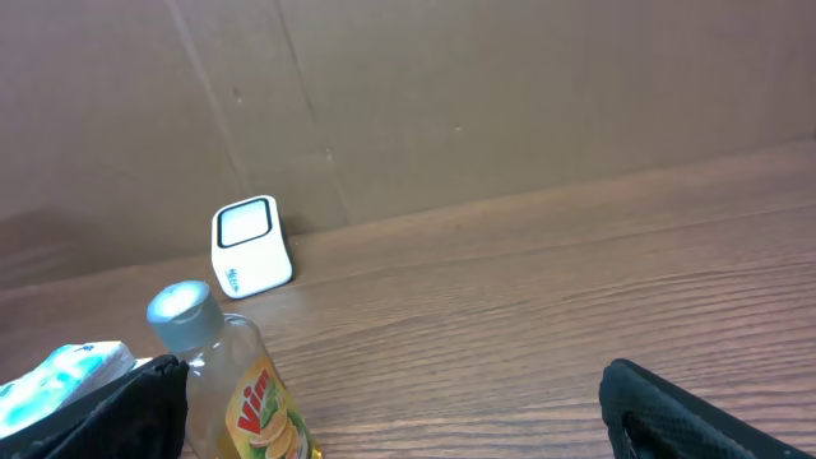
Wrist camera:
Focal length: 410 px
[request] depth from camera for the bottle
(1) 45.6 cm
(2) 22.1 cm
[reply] (2)
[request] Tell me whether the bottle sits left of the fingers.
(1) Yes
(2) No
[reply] (1)
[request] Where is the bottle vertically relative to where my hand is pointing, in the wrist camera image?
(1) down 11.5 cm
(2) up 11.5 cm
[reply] (1)
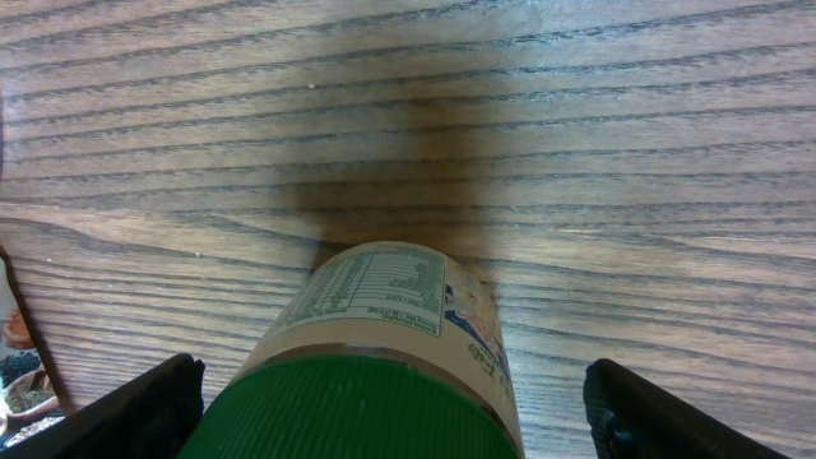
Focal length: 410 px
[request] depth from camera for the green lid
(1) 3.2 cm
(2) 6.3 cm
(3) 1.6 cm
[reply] (2)
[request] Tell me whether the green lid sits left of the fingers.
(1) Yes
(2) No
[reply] (1)
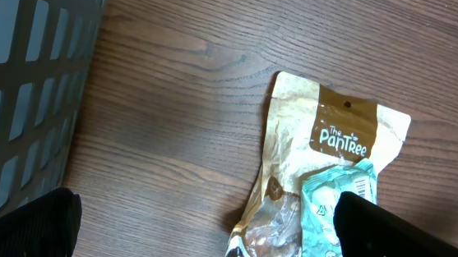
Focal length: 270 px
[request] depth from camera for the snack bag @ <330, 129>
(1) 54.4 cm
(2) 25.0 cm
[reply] (2)
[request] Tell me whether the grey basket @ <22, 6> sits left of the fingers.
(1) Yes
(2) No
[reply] (1)
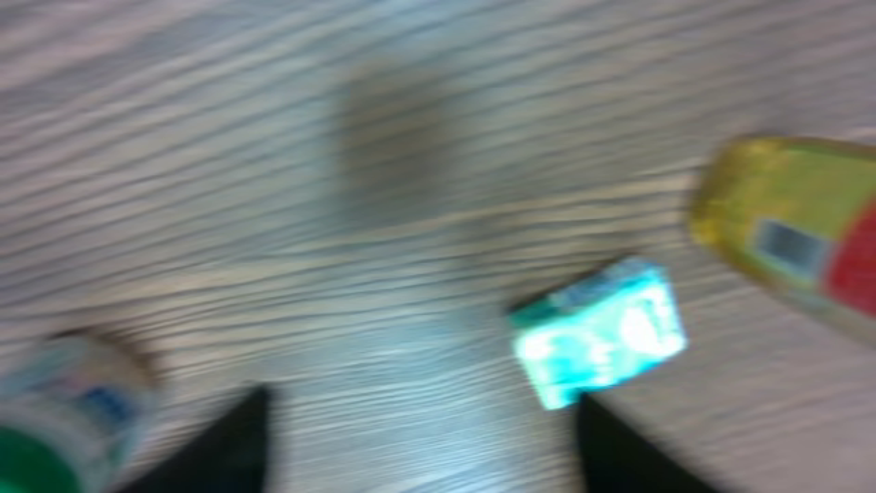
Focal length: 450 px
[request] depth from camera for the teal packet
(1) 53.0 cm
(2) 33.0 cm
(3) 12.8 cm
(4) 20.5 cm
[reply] (4)
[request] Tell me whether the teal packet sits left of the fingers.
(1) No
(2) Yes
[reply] (1)
